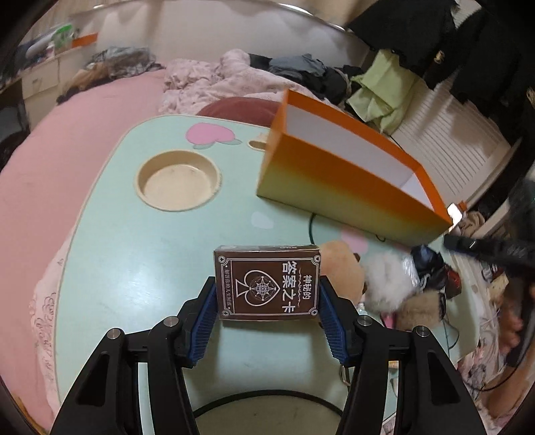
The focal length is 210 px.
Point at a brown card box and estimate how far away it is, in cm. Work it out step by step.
Location: (262, 283)
Edge pixels: (216, 283), (317, 282)
Span in the image = √((317 − 216)² + (283 − 282)²) = 101 px
True span ≈ 5.0 cm
Depth = focal length × true span ÷ span in the image = 210 × 5.0 ÷ 101 = 10.4 cm
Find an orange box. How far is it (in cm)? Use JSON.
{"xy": [326, 163], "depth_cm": 14.3}
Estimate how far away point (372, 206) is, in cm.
17.3
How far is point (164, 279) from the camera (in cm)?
12.0
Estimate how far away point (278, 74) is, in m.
0.79
